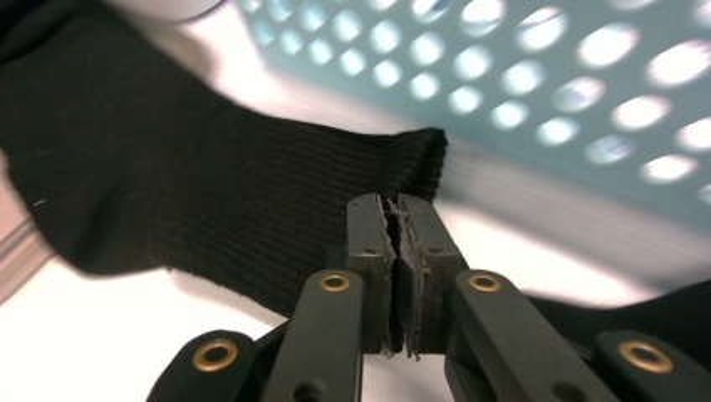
1. Am I right that the spot at (589,181) is closer to the camera than the blue basket at (587,101), or not? Reply YES or NO.
NO.
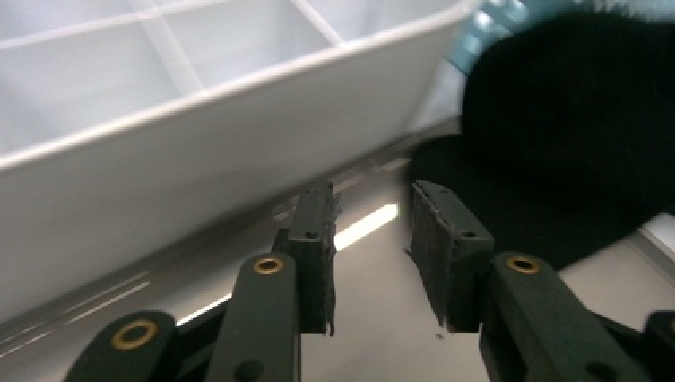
2. Am I right that the spot at (96,210) is closer to the camera than the spot at (569,183), or not? Reply YES or NO.
YES.
